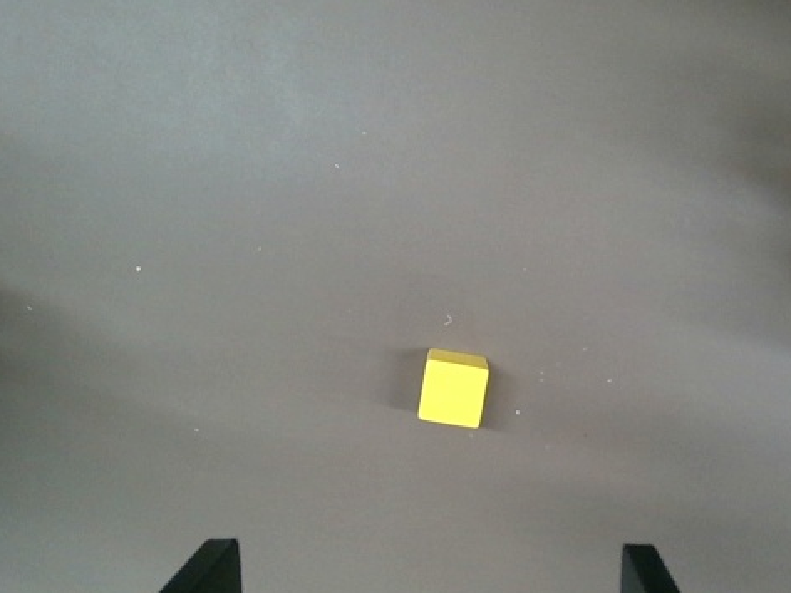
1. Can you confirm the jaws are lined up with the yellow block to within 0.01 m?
Nope
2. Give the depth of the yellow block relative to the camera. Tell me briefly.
About 0.506 m from the camera.
